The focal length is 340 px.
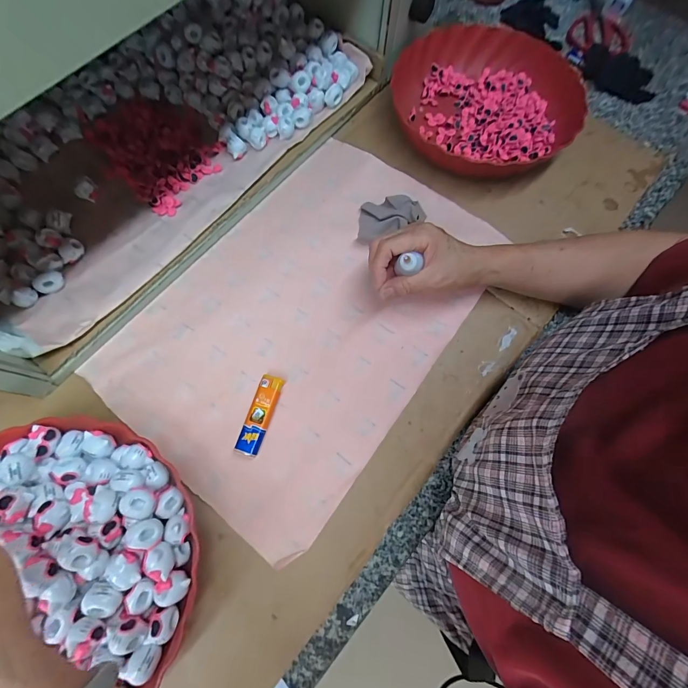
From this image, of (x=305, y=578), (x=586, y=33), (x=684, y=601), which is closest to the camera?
(x=684, y=601)

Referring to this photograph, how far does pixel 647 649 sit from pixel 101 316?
18.10 inches

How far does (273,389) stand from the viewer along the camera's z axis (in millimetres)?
350

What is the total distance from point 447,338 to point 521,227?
0.20 meters

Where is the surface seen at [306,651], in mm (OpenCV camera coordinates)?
(-33, 267, 298)

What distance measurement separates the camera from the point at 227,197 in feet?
1.34

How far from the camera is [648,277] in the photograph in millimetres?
333

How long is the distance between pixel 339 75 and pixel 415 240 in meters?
0.28

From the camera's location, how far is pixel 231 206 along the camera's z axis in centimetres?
41.0

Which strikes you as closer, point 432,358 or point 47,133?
point 432,358

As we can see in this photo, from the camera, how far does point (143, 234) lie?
395mm

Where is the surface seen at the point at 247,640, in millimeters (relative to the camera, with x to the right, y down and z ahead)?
(-82, 253, 293)

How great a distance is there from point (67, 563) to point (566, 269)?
1.645 feet

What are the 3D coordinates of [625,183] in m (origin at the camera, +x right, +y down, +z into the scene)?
(0.378, -0.217, 0.461)

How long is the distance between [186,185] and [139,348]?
0.670 feet

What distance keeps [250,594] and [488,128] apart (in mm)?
596

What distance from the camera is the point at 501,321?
0.39 metres

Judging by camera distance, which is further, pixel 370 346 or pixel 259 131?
pixel 259 131

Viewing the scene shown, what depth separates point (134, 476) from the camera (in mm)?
287

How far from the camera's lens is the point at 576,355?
0.847ft

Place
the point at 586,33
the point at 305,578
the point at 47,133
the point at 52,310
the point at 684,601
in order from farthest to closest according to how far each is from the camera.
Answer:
the point at 586,33, the point at 47,133, the point at 52,310, the point at 305,578, the point at 684,601

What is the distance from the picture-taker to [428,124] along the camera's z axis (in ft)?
1.57

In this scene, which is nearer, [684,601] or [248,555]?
[684,601]
